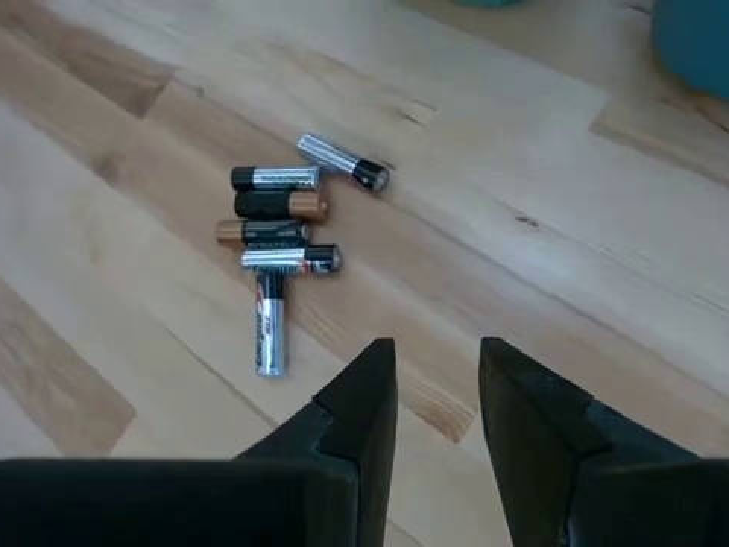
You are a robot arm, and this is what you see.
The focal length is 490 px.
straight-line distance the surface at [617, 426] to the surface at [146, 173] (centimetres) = 29.9
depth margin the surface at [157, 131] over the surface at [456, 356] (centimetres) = 8.4
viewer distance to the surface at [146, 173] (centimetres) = 30.1
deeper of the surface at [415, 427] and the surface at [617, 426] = surface at [415, 427]
